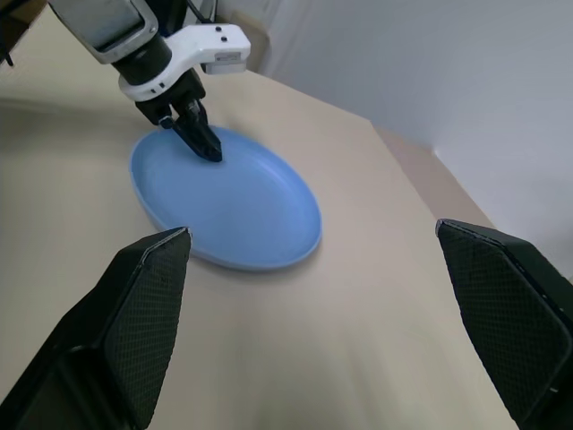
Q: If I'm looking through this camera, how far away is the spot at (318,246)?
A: 0.370 m
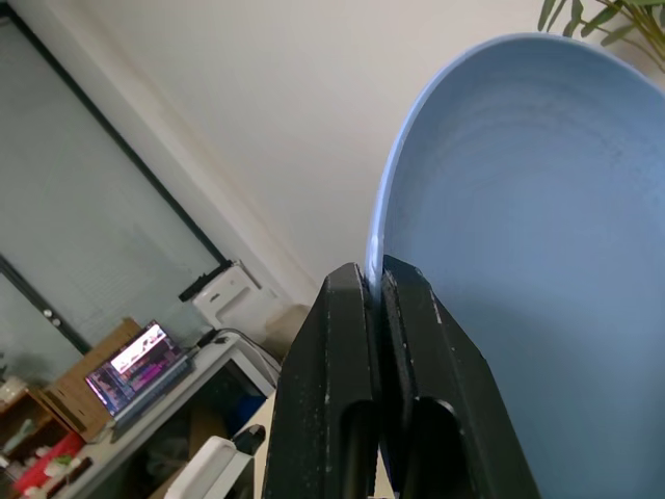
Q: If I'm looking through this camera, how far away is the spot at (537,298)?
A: 0.133 m
